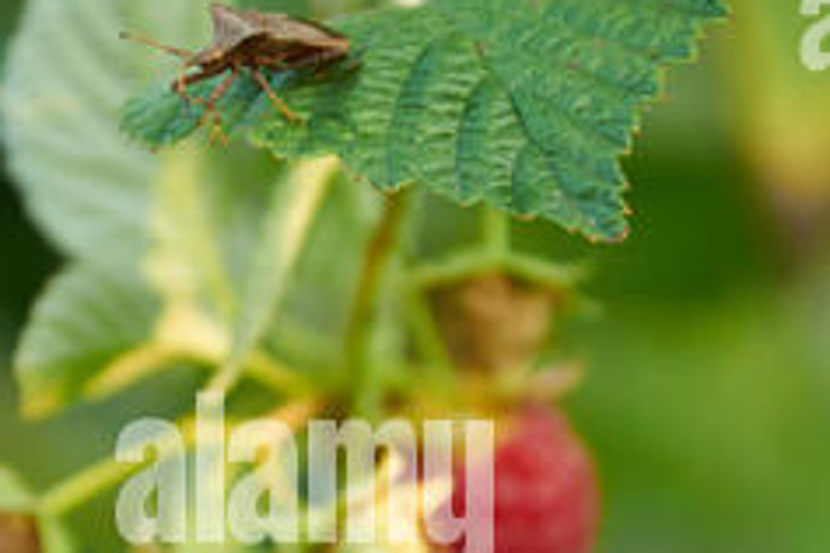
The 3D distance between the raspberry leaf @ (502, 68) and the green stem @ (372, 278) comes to 3 cm.
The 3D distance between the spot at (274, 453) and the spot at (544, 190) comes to 4 cm.
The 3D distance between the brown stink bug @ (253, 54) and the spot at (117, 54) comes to 5 cm.
